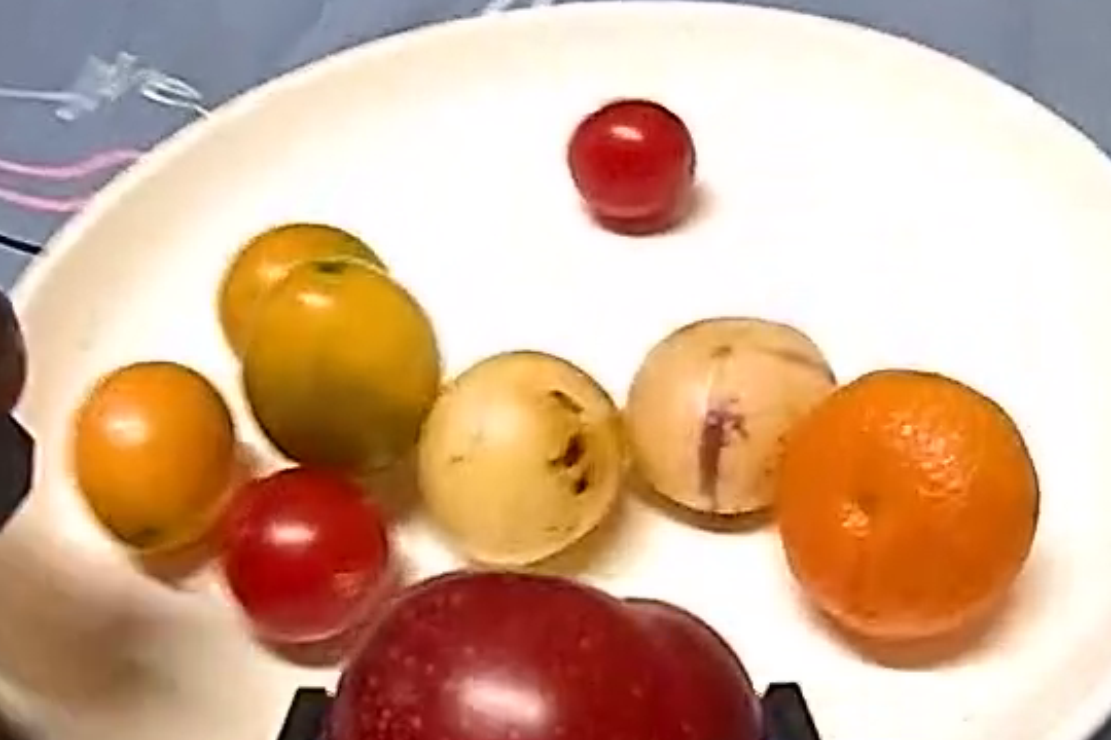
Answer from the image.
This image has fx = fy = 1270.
Suppose you stand behind the camera facing the same way. Which shoulder, right or left, is the mandarin at (908, 506) closer to?
Right.
Would the mandarin at (908, 506) be in the half of this photo touching the neighbouring image if the neighbour went on the left?
No.
